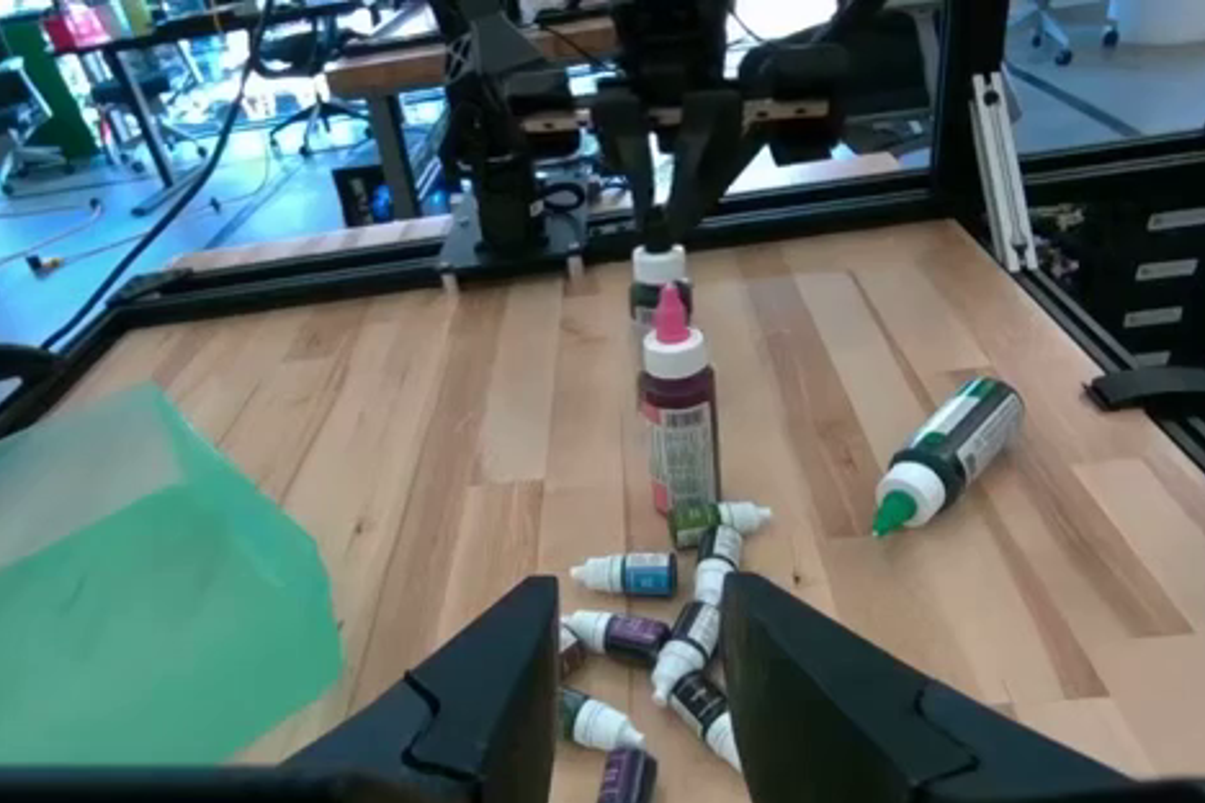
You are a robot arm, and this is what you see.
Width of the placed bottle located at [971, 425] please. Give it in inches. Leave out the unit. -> 1.3
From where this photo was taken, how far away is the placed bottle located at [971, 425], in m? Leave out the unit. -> 0.393
